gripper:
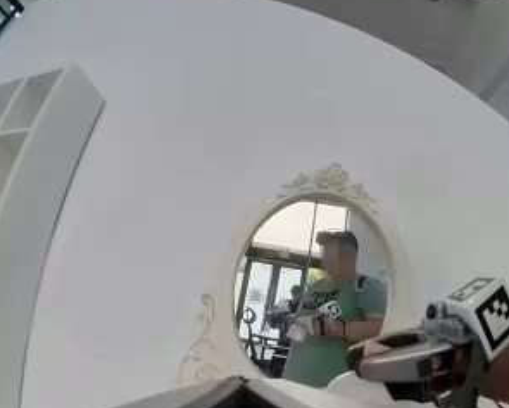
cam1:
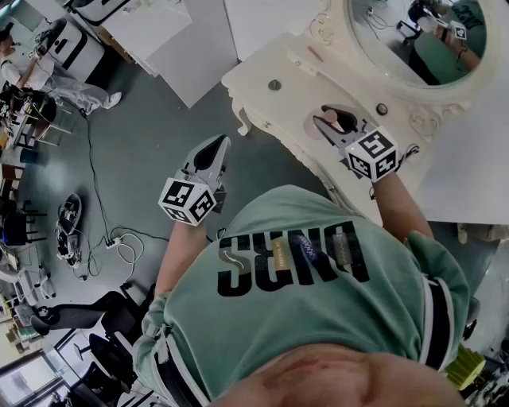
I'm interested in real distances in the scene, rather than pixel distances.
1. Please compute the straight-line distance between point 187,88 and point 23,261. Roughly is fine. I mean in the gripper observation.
About 95 cm
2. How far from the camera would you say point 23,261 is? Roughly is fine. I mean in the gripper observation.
About 73 cm
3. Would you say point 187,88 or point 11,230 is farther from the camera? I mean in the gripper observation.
Point 187,88
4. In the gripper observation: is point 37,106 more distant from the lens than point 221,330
Yes
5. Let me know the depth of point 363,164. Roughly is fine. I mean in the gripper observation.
About 88 cm
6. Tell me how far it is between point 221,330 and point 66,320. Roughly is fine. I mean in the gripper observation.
About 60 cm
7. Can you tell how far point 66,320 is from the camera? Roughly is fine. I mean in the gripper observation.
About 74 cm
